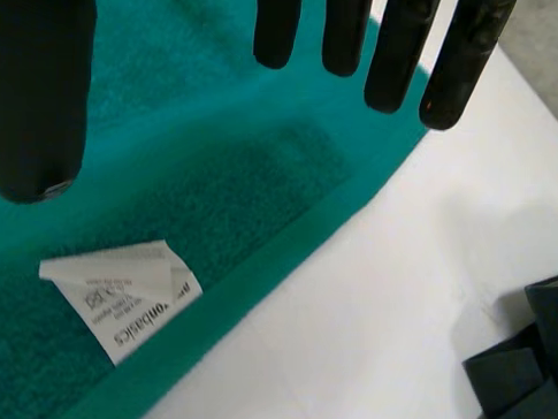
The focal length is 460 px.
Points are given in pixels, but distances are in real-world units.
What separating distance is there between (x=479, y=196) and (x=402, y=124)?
0.282ft

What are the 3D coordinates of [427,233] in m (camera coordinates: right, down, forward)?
(0.098, 0.015, 0.301)

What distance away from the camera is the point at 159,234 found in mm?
199

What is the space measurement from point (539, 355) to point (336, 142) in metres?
0.171

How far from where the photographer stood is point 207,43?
0.268 m

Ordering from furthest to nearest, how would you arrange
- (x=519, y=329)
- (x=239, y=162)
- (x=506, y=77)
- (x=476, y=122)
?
(x=506, y=77) > (x=476, y=122) > (x=519, y=329) > (x=239, y=162)

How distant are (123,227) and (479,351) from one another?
21.7 centimetres

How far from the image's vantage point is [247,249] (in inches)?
8.69

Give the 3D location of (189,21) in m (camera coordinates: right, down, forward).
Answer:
(-0.055, -0.114, 0.268)

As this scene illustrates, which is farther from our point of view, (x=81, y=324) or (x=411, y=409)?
(x=411, y=409)

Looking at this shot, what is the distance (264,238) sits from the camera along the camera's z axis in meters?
0.229

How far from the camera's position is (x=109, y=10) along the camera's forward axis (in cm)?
23.8

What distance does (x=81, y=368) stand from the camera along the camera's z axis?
0.533ft

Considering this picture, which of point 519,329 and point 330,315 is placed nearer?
point 330,315

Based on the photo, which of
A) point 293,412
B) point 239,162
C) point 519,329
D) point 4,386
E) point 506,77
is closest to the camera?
point 4,386

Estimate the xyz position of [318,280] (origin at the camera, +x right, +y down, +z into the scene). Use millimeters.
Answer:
(20, 36, 236)

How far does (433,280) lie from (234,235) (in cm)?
13.6

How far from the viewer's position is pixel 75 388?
0.522 ft

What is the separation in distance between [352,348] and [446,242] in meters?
0.119

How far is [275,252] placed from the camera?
0.229m

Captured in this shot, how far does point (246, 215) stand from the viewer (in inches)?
9.01

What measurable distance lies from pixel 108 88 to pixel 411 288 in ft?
0.654

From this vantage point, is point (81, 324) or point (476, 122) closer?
point (81, 324)
